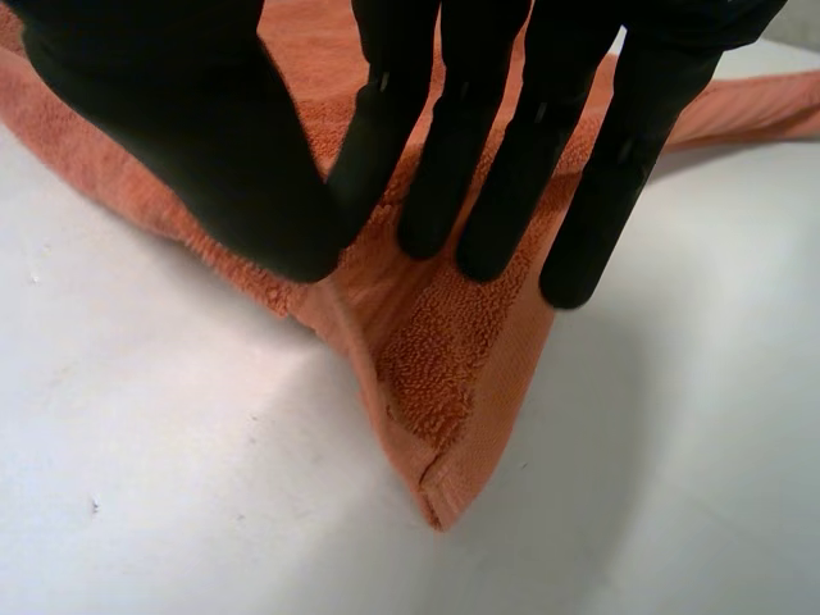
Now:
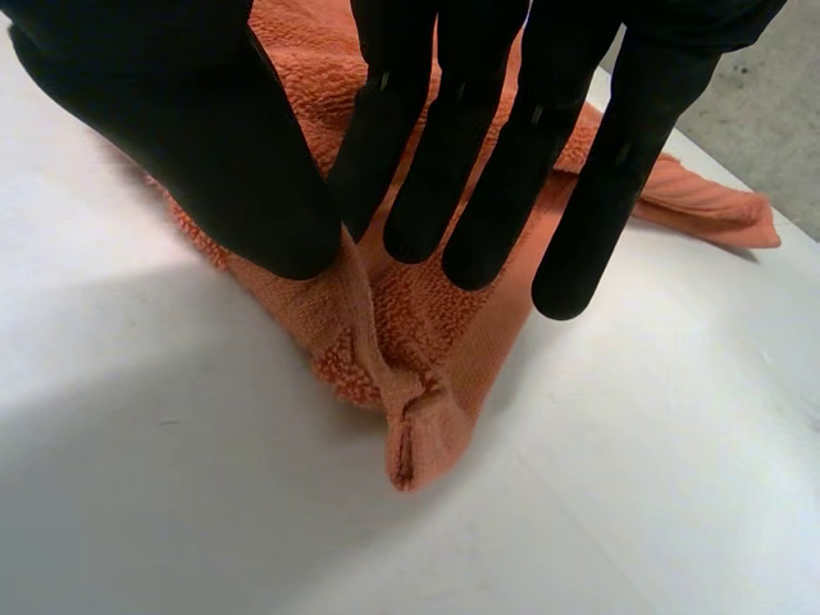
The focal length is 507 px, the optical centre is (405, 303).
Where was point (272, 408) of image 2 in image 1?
[379, 477]
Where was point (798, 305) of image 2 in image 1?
out of view
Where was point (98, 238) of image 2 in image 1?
[206, 381]
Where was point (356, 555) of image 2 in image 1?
[485, 583]
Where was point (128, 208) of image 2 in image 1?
[220, 346]
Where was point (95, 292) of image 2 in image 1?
[218, 426]
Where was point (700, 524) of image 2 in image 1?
out of view
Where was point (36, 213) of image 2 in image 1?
[158, 377]
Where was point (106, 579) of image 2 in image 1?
out of view
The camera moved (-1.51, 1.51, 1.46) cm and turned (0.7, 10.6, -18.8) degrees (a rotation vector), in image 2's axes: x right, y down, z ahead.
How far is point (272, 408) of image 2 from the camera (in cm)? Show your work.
Same point in image 1: (379, 477)
Lens distortion: small
With the camera's turn undone = (379, 477) rotated by (-0.7, -10.6, 18.8) degrees = (225, 456)
Shift in y = 456 − 408 = 48 px
Pixels from centre = 456 − 303 = 153 px
Depth = (focal length × move down − pixels from centre × move ahead) / shift = (507 × 1.51 − 153 × 1.46) / 48 = (765.57 − 223.38) / 48 = 542.19 / 48 = 11.3 cm
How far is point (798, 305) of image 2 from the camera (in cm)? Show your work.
Same point in image 1: out of view, so can't triangulate
Estimated depth ≈ 31.2 cm
